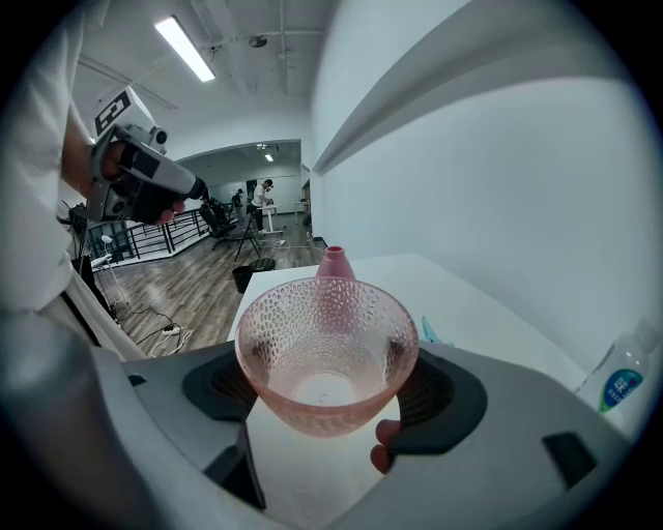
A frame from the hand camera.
Q1. How far off is the pink narrow-necked container at column 334, row 264 from whoever took this picture? I need it in centimetres.
A1. 20.6 cm

Q2. From where this photo was taken, how far away is the spot at pixel column 272, row 167? I need it in centimetres.
A2. 450.8 cm

Q3. how far away is the pink narrow-necked container at column 334, row 264 from the spot at pixel column 415, row 181
I need it in centimetres.
A3. 64.7 cm

Q4. Say which is more distant from the camera: the spot at pixel column 200, row 145 or the spot at pixel column 415, row 181.
A4. the spot at pixel column 200, row 145

Q5. I'm checking: the spot at pixel column 265, row 299 further than 4 cm from the camera? Return a boolean.
A5. true

